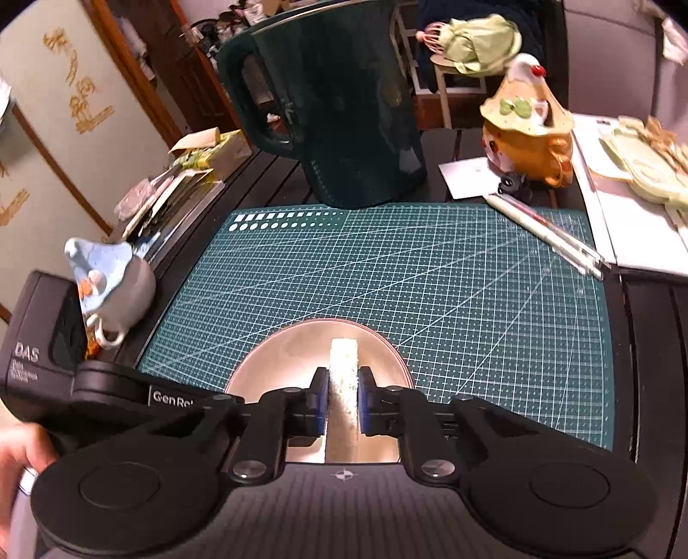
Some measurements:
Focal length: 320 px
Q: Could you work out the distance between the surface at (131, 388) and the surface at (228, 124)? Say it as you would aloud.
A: Two hundred forty-three centimetres
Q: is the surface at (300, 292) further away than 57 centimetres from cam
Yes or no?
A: No
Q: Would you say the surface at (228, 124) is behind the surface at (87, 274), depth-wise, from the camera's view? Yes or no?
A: Yes
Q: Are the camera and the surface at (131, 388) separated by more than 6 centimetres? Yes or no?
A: Yes
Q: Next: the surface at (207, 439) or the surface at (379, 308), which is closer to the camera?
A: The surface at (207, 439)
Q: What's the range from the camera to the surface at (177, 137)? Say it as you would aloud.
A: One hundred fifty-eight centimetres
